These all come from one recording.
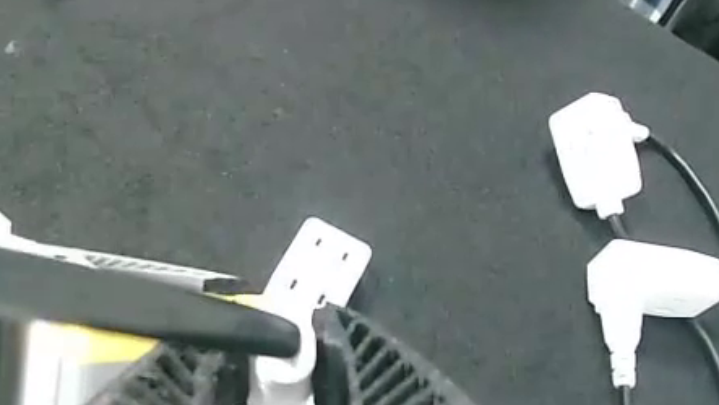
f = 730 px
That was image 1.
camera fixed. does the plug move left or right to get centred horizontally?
Left.
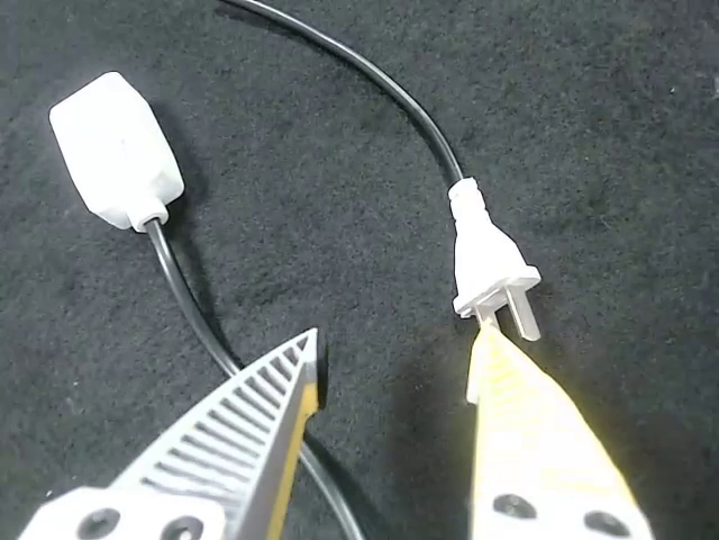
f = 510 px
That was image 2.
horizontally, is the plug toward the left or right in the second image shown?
Left.
